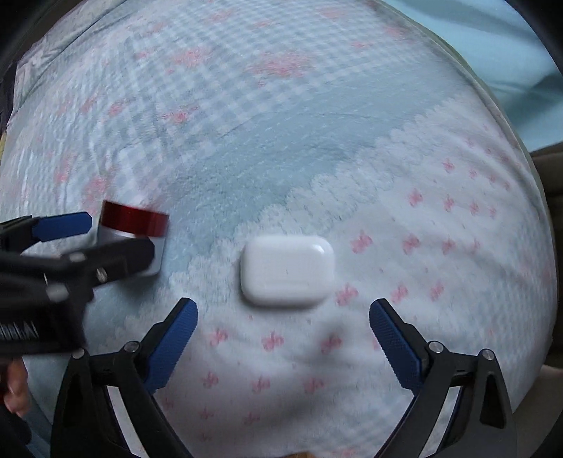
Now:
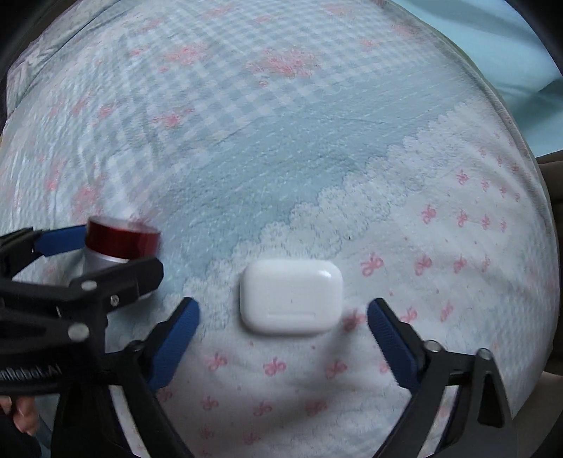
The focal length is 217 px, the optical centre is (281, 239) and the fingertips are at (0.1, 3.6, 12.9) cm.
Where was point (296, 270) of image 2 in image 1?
[291, 245]
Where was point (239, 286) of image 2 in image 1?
[240, 262]
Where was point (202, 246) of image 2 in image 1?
[207, 226]
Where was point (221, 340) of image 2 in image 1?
[222, 315]
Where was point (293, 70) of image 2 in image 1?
[289, 71]
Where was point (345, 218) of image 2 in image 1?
[336, 201]
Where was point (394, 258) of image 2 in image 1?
[382, 237]
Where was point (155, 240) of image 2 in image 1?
[163, 222]
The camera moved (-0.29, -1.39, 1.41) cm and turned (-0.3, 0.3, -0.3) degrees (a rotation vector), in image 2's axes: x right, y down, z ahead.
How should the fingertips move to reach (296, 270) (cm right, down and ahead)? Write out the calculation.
In image 1: (291, 245)
Lens distortion: small
Without the rotation = (291, 245) rotated by (0.3, -0.3, 0.3) degrees = (290, 244)
Parallax in y = 244 - 270 = -26 px
Pixels from centre = 244 - 239 = 5 px
Depth = (focal length × move down - pixels from centre × move ahead) / parallax = (217 × (-1.39) - 5 × 1.41) / (-26) = (-301.63 - 7.05) / (-26) = -308.68 / (-26) = 11.9 cm
Right of the camera = (x - centre x) × depth / focal length = (296 - 281) × 11.9 / 217 = 0.8 cm
Down from the camera = (y - centre y) × depth / focal length = (270 - 239) × 11.9 / 217 = 1.7 cm
From the fingertips = (right, down, depth) - fingertips = (0.8, 1.7, 11.9) - (0.1, 3.6, 12.9) = (0.7, -1.9, -1.0) cm
Would closing now pinch that exact spot? no
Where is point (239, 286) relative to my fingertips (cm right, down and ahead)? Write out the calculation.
In image 1: (240, 262)
Lens distortion: too large to triangulate
Estimated depth ≈ 11.8 cm
Right of the camera = (x - centre x) × depth / focal length = (239 - 281) × 11.8 / 217 = -2.3 cm
Down from the camera = (y - centre y) × depth / focal length = (286 - 239) × 11.8 / 217 = 2.6 cm
From the fingertips = (right, down, depth) - fingertips = (-2.3, 2.6, 11.8) - (0.1, 3.6, 12.9) = (-2.4, -1.0, -1.1) cm
Would closing now pinch that exact spot? maybe
